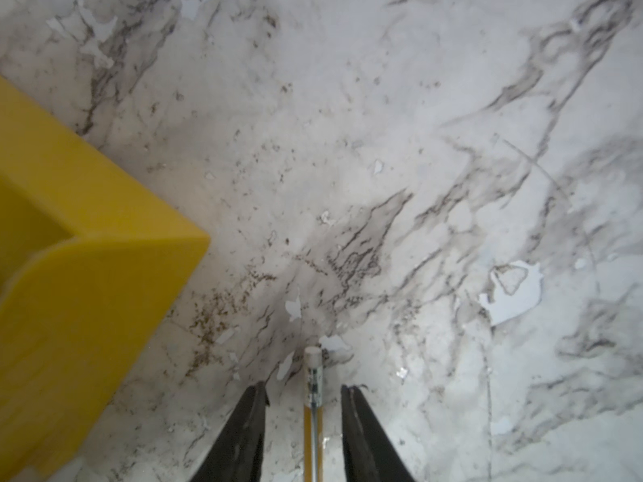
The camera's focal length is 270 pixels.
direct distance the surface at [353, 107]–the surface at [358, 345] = 86 mm.
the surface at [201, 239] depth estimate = 95 mm.
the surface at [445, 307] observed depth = 109 mm.
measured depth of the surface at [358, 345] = 108 mm.
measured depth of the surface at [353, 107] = 105 mm.
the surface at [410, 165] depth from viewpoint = 106 mm.
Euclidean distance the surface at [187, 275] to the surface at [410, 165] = 93 mm.
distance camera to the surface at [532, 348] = 110 mm.
